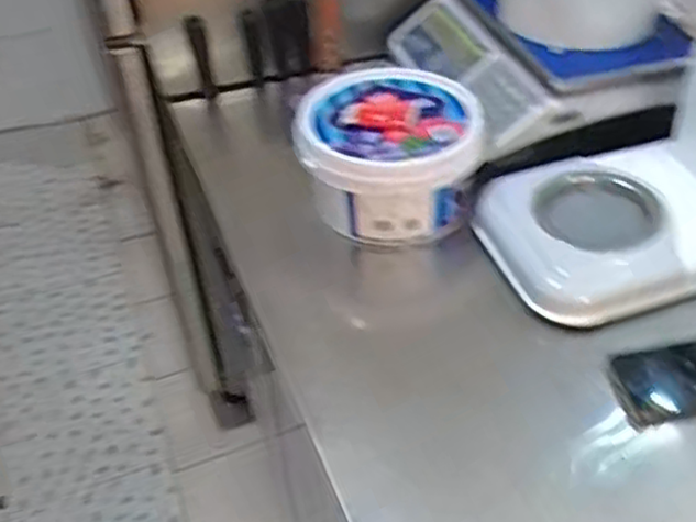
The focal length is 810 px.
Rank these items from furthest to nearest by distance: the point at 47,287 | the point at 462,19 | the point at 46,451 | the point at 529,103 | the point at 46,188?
the point at 46,188 > the point at 47,287 > the point at 46,451 > the point at 462,19 > the point at 529,103

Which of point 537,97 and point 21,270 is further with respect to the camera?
point 21,270

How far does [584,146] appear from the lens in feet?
3.18

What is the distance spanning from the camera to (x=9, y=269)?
1.99m

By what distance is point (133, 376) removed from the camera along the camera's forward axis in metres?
1.77

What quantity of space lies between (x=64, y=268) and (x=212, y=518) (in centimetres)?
79.5

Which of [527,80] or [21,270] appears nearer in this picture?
[527,80]

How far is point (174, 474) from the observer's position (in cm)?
161.0

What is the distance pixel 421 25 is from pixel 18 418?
44.41 inches

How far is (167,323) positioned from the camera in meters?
1.88

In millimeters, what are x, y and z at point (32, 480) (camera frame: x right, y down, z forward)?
(-585, 410, 1598)

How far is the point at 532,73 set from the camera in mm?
975

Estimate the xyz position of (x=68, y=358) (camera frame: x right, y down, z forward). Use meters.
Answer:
(-0.597, 0.210, 1.830)

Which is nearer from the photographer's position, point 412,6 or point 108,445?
point 412,6

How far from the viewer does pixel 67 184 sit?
2205 mm

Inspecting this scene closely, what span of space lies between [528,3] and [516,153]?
18.9 centimetres

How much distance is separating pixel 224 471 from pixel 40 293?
0.71 meters

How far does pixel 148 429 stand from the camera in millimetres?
1663

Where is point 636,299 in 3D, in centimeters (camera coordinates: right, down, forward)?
(28.8, 3.8, 78.9)

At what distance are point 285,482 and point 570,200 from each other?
2.891 ft

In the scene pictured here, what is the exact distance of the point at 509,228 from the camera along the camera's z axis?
88.3 cm

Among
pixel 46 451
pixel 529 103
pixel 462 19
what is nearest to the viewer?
pixel 529 103

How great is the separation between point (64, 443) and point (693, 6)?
1.36 metres
